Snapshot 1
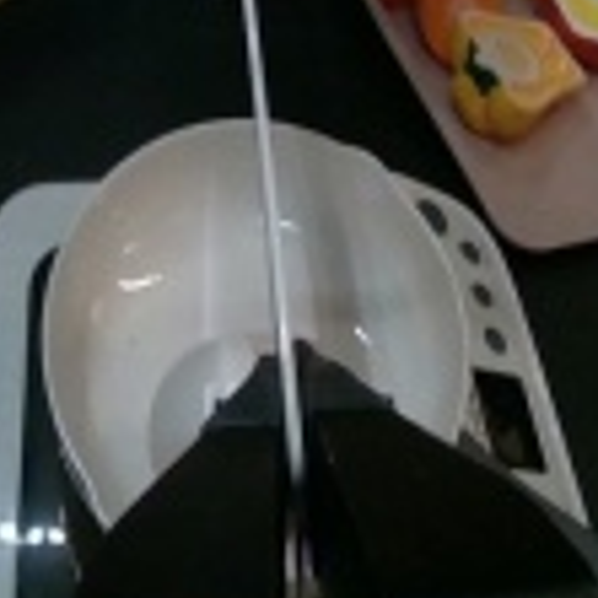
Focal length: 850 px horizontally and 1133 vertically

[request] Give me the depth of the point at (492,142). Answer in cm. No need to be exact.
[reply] 37 cm
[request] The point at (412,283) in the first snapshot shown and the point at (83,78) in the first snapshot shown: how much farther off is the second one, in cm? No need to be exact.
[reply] 10 cm
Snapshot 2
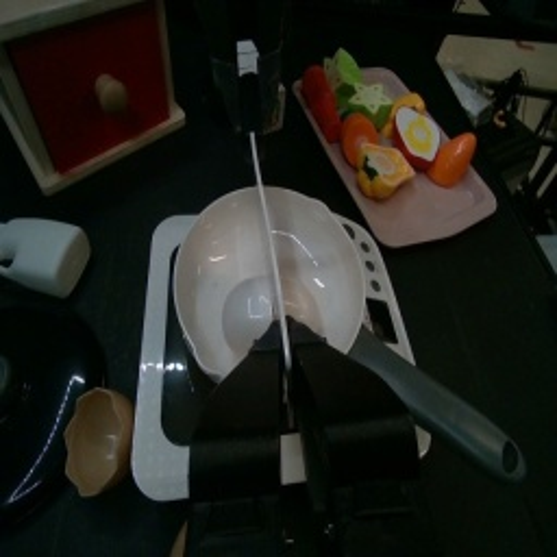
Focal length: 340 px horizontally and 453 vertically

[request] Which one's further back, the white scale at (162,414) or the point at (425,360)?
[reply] the point at (425,360)
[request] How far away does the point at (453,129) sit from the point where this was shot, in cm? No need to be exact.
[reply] 44 cm
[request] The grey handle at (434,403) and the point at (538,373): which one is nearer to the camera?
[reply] the grey handle at (434,403)
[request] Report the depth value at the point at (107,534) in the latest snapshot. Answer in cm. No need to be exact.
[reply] 19 cm
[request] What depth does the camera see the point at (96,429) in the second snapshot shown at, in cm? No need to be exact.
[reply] 20 cm
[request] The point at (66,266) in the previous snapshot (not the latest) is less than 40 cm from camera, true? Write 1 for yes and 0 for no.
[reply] 1
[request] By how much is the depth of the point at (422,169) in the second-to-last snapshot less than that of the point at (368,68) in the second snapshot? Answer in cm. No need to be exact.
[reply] 11 cm
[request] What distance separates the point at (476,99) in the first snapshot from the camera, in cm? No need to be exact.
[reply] 36 cm
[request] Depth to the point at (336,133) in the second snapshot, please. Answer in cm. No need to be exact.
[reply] 38 cm
